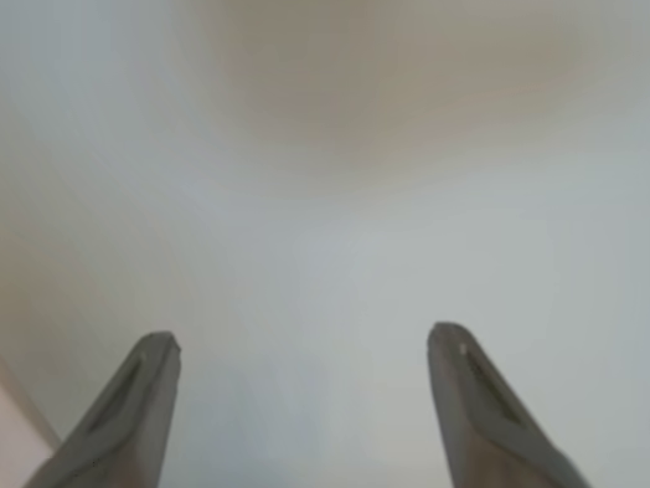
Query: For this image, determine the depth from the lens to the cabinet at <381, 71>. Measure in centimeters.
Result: It's roughly 18 cm from the lens.
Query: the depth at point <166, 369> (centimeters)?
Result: 9 cm.
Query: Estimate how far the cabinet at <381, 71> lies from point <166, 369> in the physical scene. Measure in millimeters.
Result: Estimated: 123 mm.
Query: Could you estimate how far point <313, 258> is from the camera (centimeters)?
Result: I'd estimate 23 cm.
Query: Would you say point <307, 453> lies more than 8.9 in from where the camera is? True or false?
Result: true
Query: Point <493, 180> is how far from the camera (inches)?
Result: 8 in, roughly.
